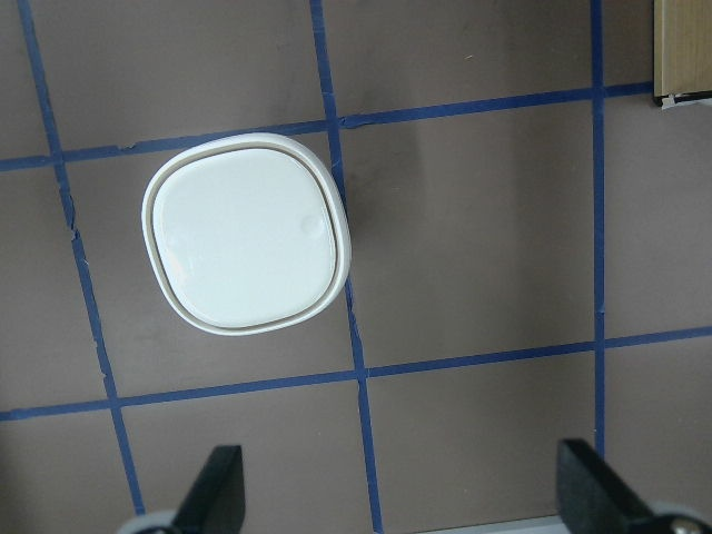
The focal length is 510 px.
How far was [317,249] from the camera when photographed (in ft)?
1.11

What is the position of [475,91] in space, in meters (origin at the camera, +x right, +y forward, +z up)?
(0.099, 0.452, 0.151)

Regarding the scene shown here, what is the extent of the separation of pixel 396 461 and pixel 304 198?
327mm

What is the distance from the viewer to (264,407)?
1.685 feet

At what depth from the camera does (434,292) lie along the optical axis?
49.2 cm

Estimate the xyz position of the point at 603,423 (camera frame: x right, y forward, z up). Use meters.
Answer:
(0.249, 0.531, -0.166)

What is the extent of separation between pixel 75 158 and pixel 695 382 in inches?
25.06

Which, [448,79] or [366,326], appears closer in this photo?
[448,79]

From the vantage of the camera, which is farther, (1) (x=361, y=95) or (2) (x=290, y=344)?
(2) (x=290, y=344)

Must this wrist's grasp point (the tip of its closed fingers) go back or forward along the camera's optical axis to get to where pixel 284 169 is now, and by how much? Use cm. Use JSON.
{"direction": "forward", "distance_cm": 16.7}

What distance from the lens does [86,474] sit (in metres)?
0.52

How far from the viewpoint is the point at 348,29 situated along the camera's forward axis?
1.434 feet

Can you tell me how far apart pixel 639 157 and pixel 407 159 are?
21.3 cm

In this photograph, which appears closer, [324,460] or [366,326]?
[366,326]

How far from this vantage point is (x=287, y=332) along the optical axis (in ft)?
1.63

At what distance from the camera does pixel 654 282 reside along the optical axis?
498 mm

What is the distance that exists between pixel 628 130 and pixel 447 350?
0.26 meters

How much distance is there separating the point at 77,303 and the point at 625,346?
1.747ft

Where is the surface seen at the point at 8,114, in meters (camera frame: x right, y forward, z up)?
(-0.304, 0.438, 0.129)

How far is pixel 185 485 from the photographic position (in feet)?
1.75

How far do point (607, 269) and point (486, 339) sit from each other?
13.4 cm

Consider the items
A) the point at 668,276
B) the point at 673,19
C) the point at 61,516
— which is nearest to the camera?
the point at 673,19

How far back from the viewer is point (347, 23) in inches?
17.17

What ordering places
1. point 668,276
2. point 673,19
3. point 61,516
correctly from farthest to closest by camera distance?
1. point 61,516
2. point 668,276
3. point 673,19

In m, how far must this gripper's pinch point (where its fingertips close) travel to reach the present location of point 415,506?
0.44

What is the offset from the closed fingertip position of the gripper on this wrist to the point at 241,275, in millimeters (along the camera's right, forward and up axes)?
(-91, 181, 52)

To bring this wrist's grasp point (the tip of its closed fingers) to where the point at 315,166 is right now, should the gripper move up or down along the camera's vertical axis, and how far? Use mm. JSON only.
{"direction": "up", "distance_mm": 123}
